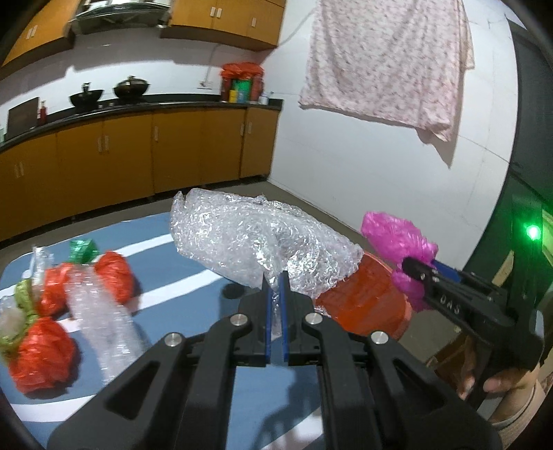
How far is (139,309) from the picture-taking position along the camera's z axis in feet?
0.777

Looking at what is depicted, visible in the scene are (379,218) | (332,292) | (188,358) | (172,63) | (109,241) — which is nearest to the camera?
(188,358)

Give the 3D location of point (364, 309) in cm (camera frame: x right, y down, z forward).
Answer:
(20.2, 19.0, 42.9)

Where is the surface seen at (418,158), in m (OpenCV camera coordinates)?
(0.862, -0.408, 1.030)

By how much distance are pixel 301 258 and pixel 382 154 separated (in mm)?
1358

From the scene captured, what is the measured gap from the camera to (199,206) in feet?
0.594

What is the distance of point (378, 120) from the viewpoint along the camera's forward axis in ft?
3.799

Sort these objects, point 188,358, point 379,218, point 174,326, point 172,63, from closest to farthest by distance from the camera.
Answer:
point 188,358, point 379,218, point 174,326, point 172,63

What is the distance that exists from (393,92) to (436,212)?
78.7 centimetres

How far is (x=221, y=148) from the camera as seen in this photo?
1642 mm

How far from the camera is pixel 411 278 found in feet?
0.580

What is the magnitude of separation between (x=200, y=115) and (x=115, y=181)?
801mm

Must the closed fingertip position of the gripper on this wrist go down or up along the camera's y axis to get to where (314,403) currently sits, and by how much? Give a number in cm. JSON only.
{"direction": "down", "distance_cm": 15.5}

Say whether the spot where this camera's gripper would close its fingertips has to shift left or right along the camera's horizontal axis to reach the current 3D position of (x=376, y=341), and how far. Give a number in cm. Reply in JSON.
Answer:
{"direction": "right", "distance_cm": 3.7}

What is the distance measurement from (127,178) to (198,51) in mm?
1396

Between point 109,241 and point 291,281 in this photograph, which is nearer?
point 291,281

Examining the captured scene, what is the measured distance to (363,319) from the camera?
42.2 cm

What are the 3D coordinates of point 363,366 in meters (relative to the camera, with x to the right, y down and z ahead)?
(0.033, 0.054, 0.063)

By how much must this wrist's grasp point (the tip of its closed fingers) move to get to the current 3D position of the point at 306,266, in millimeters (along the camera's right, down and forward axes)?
(21, -8, 11)

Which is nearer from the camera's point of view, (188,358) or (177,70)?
(188,358)

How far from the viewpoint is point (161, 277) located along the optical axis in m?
0.297

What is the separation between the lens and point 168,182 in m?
1.484

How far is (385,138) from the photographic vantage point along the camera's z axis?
1161 mm

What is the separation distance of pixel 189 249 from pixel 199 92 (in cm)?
216.1

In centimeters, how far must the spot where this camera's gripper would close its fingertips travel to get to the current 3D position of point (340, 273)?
5.1

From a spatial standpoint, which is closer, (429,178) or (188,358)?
(188,358)

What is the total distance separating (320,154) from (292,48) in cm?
109.8
